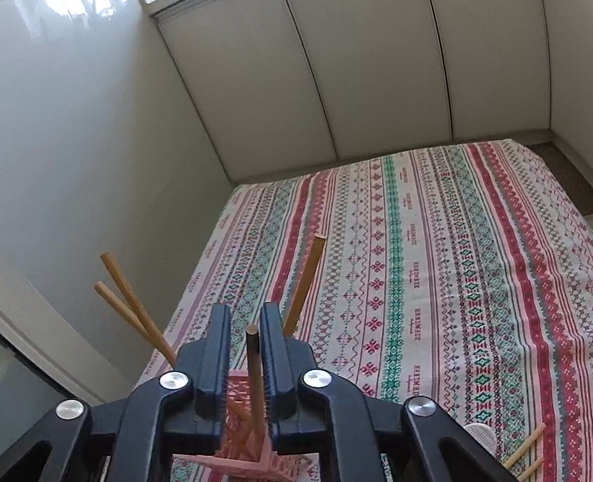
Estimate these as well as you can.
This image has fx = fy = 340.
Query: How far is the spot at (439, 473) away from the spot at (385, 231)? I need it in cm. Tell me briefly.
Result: Roughly 43.5 cm.
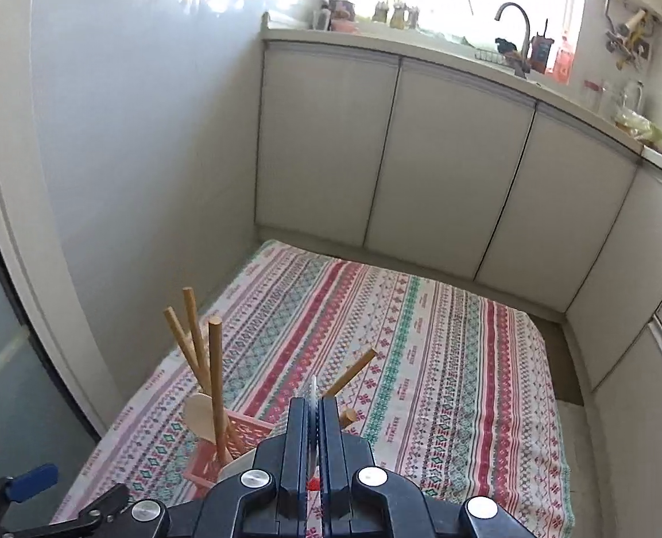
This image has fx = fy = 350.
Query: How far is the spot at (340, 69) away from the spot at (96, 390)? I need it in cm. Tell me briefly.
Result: Roughly 98.3 cm.
